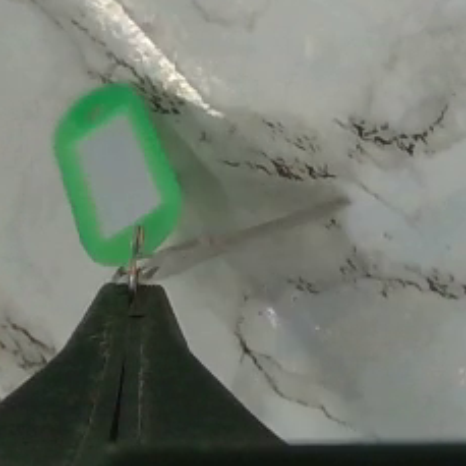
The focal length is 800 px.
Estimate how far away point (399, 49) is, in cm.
15.9
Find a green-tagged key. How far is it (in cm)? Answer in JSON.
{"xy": [117, 173], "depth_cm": 15.7}
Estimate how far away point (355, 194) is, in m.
0.170
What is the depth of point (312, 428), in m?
0.188
